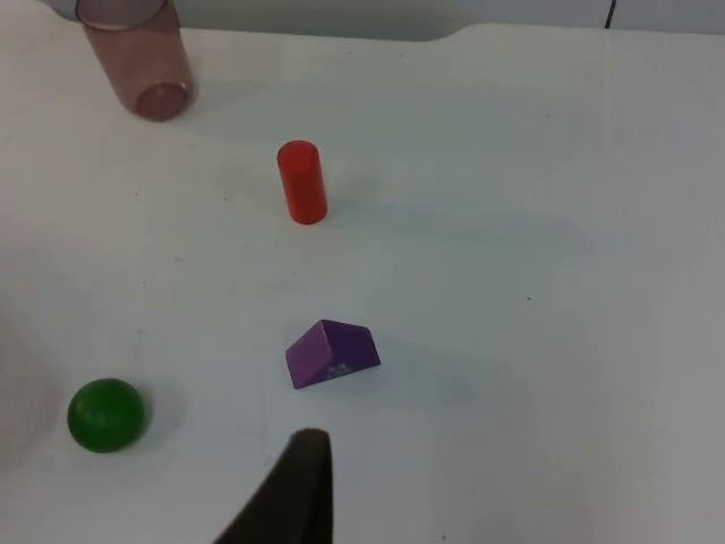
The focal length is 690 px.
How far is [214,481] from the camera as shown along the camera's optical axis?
417 millimetres

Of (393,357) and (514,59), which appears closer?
(393,357)

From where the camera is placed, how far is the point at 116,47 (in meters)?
0.516

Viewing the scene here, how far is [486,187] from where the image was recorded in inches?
20.83

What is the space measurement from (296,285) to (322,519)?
395 millimetres

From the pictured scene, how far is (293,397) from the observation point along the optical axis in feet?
1.455

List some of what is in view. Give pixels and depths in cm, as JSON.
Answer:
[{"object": "purple triangular block", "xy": [331, 353], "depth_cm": 42.1}]

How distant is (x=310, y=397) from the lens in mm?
443

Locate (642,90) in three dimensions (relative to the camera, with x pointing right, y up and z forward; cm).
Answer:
(23.2, 16.6, 57.5)

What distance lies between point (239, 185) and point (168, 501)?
9.72 inches

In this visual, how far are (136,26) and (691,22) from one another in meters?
0.461

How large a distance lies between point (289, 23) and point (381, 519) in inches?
19.00

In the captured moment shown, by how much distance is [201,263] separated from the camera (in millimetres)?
505

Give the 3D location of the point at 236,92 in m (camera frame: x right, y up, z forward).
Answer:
(-0.108, 0.173, 0.601)

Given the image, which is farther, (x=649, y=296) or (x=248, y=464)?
(x=649, y=296)

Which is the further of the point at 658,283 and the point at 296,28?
the point at 296,28

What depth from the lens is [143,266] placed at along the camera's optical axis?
506 millimetres

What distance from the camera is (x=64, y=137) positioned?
58.2cm
